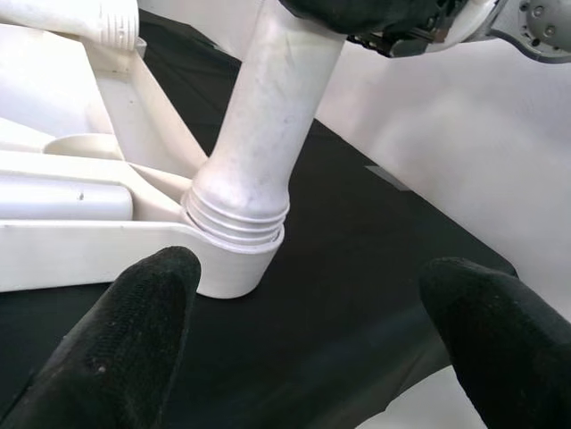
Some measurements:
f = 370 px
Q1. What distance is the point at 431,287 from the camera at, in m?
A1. 0.096 metres

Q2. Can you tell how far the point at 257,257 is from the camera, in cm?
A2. 22.5 centimetres

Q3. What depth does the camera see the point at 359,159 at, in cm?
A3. 59.1 centimetres

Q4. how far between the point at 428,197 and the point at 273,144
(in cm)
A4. 41.2 centimetres

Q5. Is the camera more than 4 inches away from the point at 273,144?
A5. yes

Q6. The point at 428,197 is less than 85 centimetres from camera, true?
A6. yes

